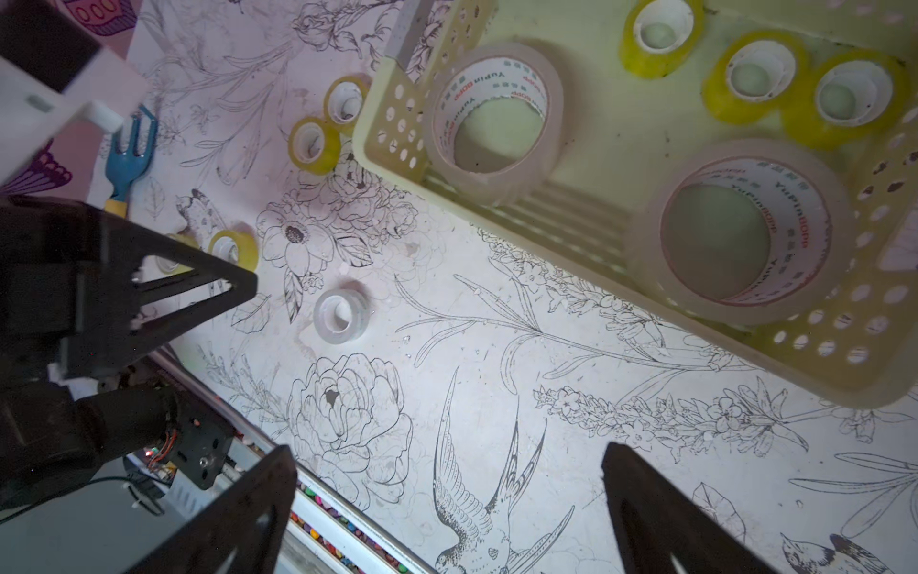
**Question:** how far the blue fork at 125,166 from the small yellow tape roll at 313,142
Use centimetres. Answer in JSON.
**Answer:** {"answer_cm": 26.6}

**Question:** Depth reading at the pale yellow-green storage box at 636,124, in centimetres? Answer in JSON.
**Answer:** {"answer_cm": 23.5}

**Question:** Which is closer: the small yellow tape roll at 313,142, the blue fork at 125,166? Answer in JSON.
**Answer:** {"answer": "small yellow tape roll"}

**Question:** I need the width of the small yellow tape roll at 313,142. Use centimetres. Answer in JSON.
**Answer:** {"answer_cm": 5.0}

